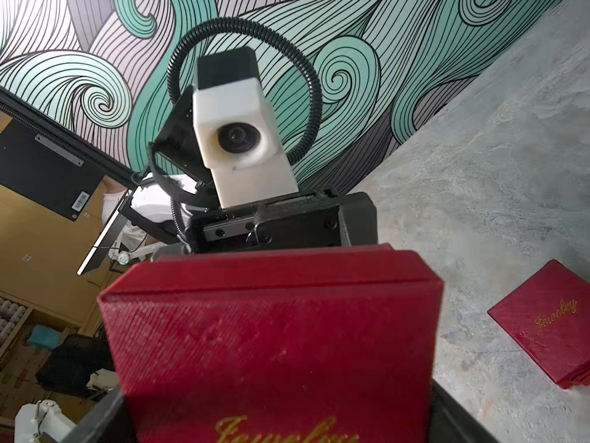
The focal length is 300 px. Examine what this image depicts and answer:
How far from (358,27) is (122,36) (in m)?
0.457

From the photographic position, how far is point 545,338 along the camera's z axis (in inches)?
12.26

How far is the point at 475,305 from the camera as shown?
0.404 meters

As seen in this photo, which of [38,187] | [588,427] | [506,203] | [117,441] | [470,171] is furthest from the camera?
[38,187]

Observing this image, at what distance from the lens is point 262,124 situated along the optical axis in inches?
5.51

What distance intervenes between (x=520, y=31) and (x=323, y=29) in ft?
1.327

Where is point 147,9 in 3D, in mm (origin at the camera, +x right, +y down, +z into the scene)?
(-274, -367, 534)

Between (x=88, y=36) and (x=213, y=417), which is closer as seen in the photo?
(x=213, y=417)

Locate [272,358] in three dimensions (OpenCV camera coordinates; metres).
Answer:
(-0.006, 0.031, 0.073)

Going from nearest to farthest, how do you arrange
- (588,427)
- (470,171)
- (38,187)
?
1. (588,427)
2. (470,171)
3. (38,187)

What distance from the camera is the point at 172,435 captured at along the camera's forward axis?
0.247ft

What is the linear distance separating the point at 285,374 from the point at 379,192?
23.74 inches

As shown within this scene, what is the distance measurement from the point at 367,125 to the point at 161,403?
2.341ft

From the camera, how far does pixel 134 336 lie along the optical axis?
6.9 centimetres

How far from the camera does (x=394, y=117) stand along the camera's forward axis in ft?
2.324

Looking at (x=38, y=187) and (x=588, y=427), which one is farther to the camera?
(x=38, y=187)

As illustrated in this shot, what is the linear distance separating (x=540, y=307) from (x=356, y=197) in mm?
279

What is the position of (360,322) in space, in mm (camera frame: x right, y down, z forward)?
(15, 22, 71)

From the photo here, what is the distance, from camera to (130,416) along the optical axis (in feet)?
0.239

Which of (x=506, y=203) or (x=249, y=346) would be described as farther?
(x=506, y=203)

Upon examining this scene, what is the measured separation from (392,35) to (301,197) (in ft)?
1.872

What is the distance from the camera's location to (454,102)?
0.617 meters

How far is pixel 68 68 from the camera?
0.569 m
